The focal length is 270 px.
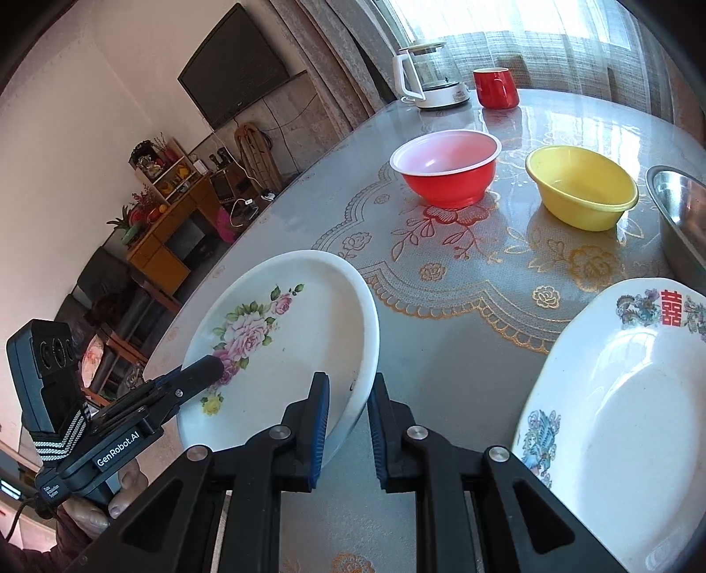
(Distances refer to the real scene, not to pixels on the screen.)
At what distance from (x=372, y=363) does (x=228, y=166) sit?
7.503 feet

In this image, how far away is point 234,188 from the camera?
6.238 ft

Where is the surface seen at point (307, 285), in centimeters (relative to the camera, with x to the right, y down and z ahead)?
(-2.5, -1.4, 17.0)

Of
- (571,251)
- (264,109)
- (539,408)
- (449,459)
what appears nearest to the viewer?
(449,459)

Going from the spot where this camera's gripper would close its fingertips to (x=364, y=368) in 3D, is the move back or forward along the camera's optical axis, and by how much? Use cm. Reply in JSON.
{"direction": "back", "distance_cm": 1.9}

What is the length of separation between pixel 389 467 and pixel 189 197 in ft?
9.307

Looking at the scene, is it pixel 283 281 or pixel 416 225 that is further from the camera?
pixel 416 225

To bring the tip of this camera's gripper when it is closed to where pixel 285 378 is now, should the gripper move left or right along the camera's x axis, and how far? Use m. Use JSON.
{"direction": "left", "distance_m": 0.038}

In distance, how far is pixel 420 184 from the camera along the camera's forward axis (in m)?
0.226

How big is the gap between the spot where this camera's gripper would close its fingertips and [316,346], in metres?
0.036

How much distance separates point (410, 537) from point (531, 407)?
0.096 m

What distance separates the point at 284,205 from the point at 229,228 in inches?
61.24

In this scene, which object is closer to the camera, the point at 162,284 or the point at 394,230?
the point at 394,230

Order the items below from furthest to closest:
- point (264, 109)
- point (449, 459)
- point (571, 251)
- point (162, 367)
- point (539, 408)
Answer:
point (264, 109), point (162, 367), point (571, 251), point (539, 408), point (449, 459)

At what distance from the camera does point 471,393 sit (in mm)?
144

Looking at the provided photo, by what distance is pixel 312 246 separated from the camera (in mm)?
309

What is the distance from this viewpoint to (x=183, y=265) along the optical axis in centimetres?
232.4

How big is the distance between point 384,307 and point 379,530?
15.9 centimetres

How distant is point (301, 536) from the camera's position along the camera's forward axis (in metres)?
0.127

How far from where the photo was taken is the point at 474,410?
13.7cm

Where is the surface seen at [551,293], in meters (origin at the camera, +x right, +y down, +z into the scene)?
(0.144, -0.010, 0.152)

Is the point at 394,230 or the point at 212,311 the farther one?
the point at 394,230

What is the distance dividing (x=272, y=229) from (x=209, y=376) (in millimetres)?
281

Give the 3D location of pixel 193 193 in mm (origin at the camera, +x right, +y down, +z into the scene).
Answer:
(-1492, -1112, 2168)

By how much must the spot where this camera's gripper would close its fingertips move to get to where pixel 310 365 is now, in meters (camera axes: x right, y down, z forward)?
(-0.022, -0.003, 0.024)

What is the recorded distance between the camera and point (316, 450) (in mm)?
75

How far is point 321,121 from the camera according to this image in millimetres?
1238
